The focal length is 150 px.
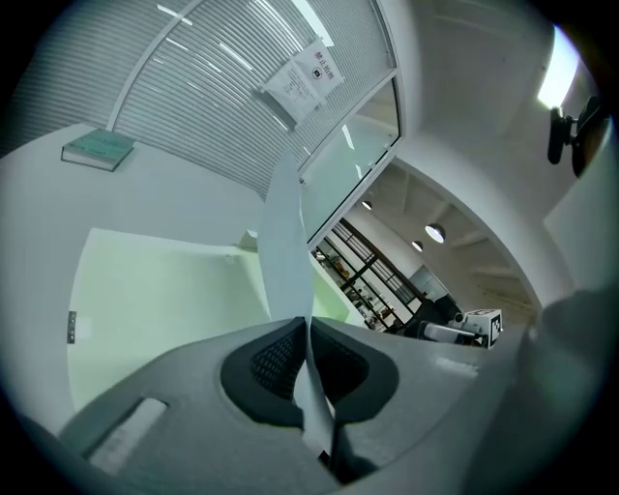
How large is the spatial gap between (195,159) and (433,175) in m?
2.394

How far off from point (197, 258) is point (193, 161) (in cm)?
68.0

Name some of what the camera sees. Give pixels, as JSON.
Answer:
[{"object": "paper", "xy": [283, 232]}]

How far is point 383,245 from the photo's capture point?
5261 mm

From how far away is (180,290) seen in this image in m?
0.179

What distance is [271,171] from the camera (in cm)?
93.0

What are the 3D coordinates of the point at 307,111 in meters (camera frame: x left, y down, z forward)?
(0.005, -0.839, 0.724)

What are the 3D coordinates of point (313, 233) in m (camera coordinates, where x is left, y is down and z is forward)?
(-0.082, -0.168, 2.034)

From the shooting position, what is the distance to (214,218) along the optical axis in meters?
0.381

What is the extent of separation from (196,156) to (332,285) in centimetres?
88.0

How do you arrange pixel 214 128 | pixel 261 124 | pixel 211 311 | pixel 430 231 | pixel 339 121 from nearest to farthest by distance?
pixel 211 311
pixel 214 128
pixel 261 124
pixel 339 121
pixel 430 231

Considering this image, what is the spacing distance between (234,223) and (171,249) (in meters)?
0.238

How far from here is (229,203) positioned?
0.517 meters

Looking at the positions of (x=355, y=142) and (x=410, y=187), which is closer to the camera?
(x=355, y=142)

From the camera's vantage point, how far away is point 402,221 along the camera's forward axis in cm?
468.9

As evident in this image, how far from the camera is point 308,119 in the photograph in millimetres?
783

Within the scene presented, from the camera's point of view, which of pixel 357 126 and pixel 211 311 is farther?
pixel 357 126

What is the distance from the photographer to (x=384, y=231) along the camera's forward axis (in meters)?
5.278
